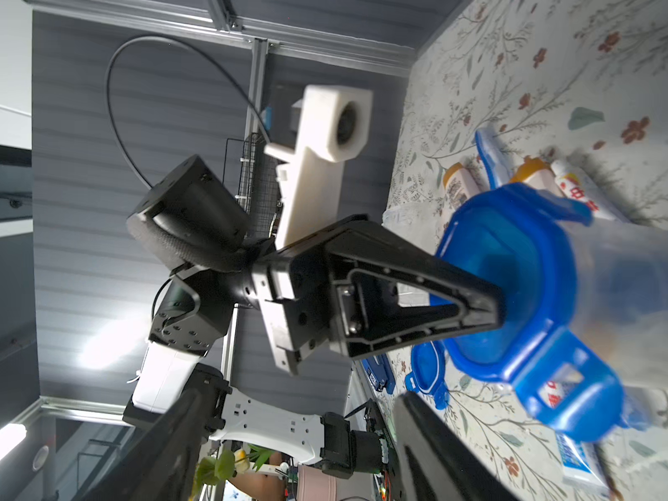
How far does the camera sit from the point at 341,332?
0.511 ft

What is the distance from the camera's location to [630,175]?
230 millimetres

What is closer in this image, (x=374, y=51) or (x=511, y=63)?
(x=511, y=63)

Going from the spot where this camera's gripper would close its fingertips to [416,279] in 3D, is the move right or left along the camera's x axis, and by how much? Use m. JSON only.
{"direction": "right", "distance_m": 0.049}

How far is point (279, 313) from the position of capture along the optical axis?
141 mm

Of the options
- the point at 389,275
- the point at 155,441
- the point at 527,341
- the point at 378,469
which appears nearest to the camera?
the point at 155,441

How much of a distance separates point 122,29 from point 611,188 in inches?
37.62

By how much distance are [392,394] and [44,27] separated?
1130mm

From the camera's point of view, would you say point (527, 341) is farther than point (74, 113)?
No

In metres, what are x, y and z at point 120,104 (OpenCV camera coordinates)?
(-0.545, -0.349, 0.653)

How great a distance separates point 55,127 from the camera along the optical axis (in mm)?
634

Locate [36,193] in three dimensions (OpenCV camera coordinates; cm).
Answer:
(-78.1, -14.1, 64.9)

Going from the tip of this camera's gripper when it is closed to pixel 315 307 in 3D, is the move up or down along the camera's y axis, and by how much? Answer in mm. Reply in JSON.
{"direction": "up", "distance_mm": 21}

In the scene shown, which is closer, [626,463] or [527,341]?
[527,341]

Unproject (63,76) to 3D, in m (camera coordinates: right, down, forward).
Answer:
(-0.679, -0.409, 0.622)

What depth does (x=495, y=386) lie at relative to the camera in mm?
327

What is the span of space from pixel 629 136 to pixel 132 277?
920 millimetres

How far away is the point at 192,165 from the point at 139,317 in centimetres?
76.1

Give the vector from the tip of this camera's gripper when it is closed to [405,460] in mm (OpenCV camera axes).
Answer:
(33, 14, 0)

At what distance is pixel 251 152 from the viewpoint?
67.8 cm

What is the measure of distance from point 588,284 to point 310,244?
111mm

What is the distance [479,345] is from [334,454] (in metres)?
0.471

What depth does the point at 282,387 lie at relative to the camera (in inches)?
33.53

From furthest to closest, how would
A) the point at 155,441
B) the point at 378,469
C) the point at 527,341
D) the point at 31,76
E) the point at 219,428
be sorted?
the point at 31,76 > the point at 378,469 > the point at 219,428 > the point at 527,341 > the point at 155,441

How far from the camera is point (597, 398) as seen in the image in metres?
0.108

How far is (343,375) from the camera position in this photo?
87.3 cm

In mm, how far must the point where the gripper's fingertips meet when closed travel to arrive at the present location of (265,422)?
435
